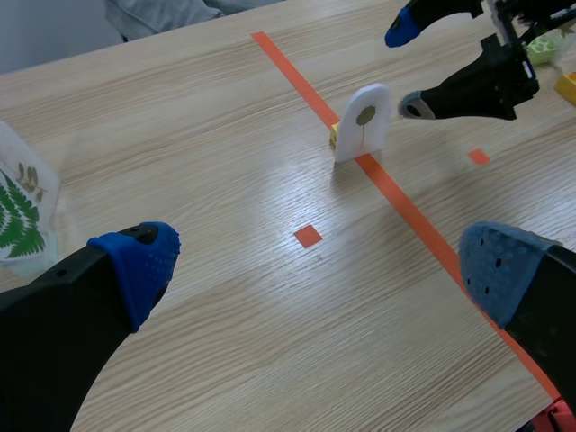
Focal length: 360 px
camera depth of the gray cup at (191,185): No gray cup in view.
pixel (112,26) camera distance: 617 mm.
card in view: Yes.
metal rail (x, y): Can't see any metal rail.
